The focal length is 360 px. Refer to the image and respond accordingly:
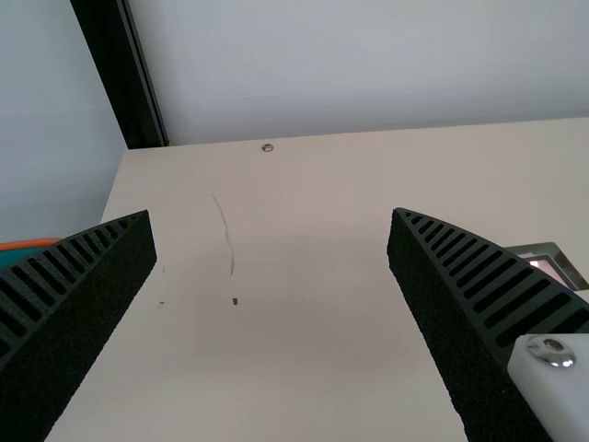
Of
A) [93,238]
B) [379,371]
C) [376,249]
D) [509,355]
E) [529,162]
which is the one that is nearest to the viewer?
[509,355]

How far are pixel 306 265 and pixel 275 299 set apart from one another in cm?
4.3

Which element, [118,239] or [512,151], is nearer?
[118,239]

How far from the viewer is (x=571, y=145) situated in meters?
0.44

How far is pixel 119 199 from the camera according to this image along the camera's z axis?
37.9 centimetres

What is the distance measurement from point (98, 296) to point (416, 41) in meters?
0.46

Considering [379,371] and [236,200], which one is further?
[236,200]

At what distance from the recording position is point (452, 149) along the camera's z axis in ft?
1.43

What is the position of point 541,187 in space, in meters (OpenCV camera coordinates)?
(0.269, -0.030, 0.387)

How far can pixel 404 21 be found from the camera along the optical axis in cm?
41.7

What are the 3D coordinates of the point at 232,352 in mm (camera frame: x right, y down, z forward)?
(-46, 100, 262)

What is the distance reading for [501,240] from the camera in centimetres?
33.5

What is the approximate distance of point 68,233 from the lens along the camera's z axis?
21.88 inches

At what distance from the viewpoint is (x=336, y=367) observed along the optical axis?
25.4cm

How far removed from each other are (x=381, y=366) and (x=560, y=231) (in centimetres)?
23.3

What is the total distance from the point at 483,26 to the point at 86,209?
594 millimetres

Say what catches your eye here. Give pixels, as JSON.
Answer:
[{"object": "teal basket", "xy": [14, 255]}]

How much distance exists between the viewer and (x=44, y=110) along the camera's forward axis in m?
0.43
